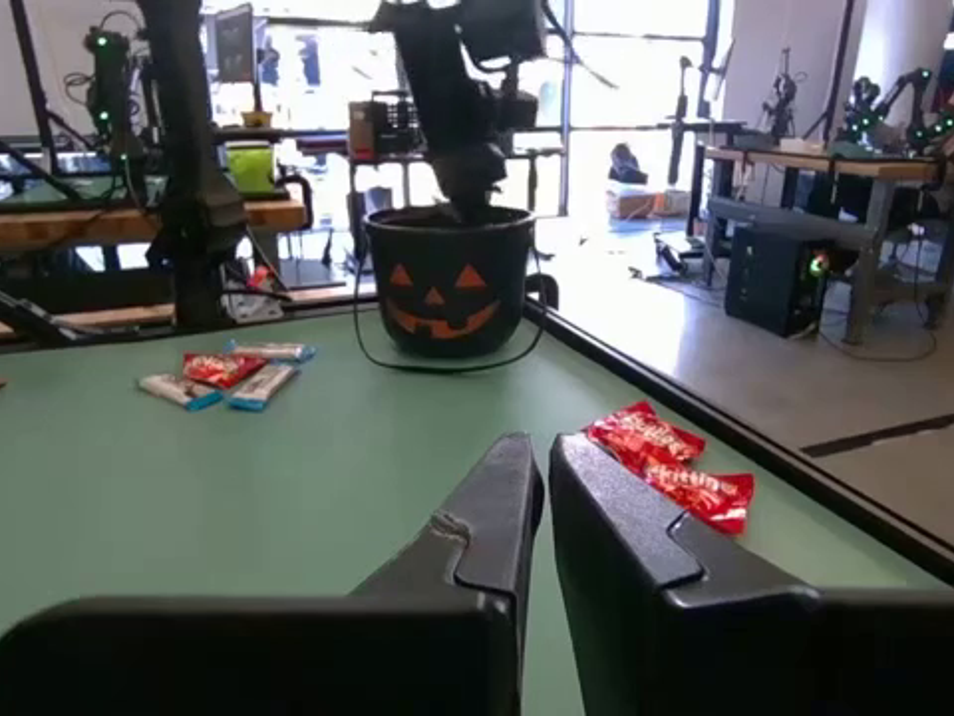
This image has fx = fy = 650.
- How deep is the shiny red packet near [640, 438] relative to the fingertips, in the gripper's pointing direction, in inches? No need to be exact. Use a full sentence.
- Along the gripper's pointing direction, the shiny red packet near [640, 438] lies ahead of the fingertips by 12 in.
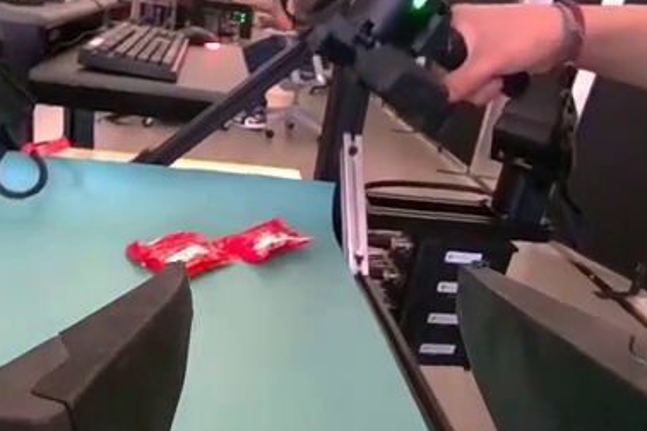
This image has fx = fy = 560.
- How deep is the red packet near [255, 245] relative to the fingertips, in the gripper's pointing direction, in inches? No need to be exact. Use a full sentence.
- Along the gripper's pointing direction, the red packet near [255, 245] lies ahead of the fingertips by 15 in.
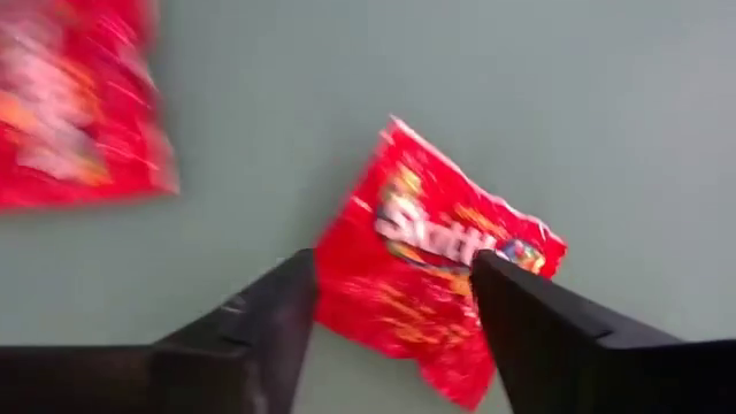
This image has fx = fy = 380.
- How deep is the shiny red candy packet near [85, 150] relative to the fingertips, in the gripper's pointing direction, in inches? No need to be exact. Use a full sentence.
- Along the gripper's pointing direction, the shiny red candy packet near [85, 150] lies ahead of the fingertips by 1 in.
